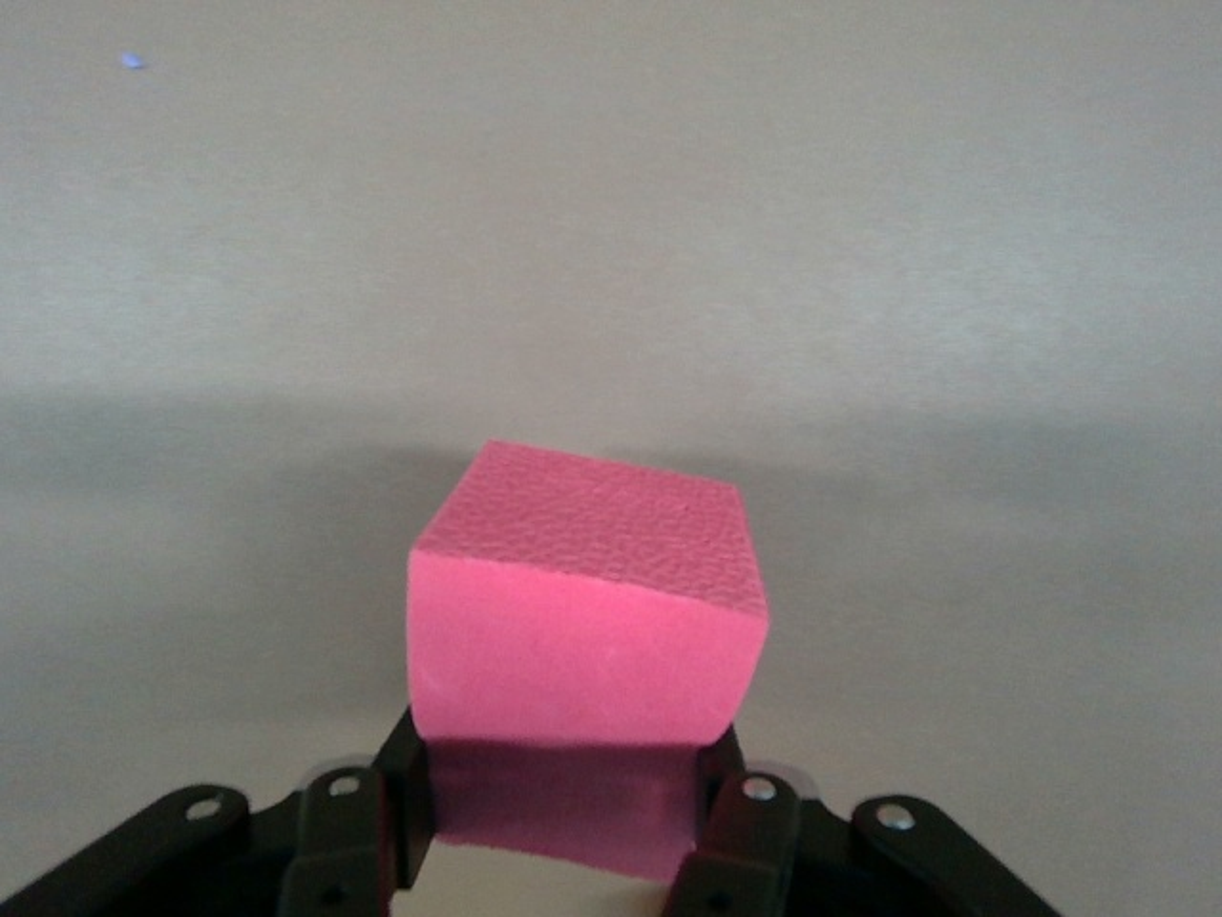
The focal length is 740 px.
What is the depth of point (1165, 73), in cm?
23.6
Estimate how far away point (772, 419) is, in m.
0.244
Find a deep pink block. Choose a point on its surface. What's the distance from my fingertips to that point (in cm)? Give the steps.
Where the fingertips would meet: pixel (570, 746), depth ≈ 16.4 cm
Deep pink block: pixel (587, 610), depth ≈ 12.1 cm
Forward = object depth − fingertip depth = 12.1 − 16.4 = -4.3 cm
Right of the fingertips ≈ 0.5 cm
Down from the fingertips ≈ -3.9 cm
Total distance = √(forward² + right² + down²) = √((-4.3)² + 0.5² + (-3.9)²) = 5.8 cm
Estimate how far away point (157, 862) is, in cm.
9.5
